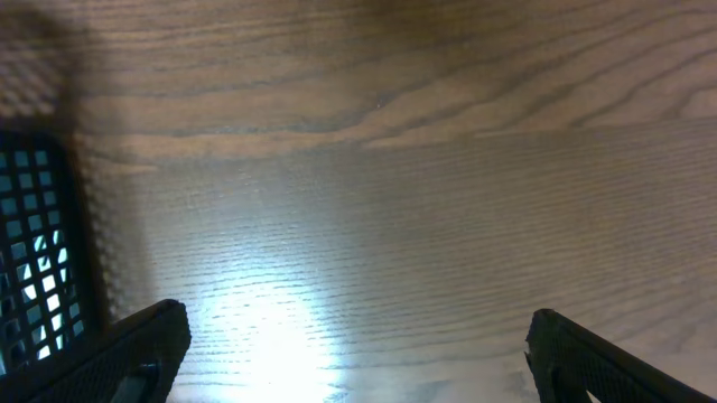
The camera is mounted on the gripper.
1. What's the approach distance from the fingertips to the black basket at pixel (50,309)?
Approx. 9.6 cm.
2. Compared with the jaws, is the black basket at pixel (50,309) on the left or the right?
Left.
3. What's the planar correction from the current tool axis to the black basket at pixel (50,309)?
18.3 cm left and 7.9 cm down.
